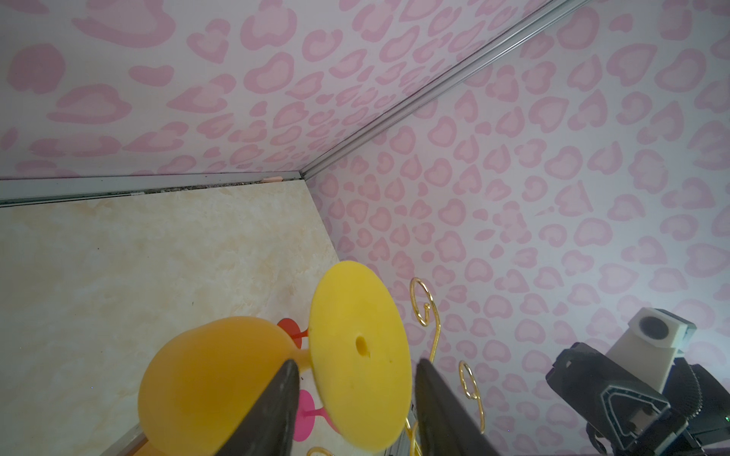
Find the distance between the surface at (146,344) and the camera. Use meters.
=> ~0.324 m
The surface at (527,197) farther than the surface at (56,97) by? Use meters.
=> ~0.404 m
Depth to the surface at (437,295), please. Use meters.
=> ~0.768 m
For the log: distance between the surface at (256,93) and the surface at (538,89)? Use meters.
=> ~0.612 m
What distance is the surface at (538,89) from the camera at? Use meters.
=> ~0.581 m
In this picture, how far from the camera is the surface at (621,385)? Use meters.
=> ~0.251 m
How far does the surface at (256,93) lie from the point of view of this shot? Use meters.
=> ~0.362 m
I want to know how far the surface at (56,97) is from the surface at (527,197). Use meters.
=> ~0.810 m
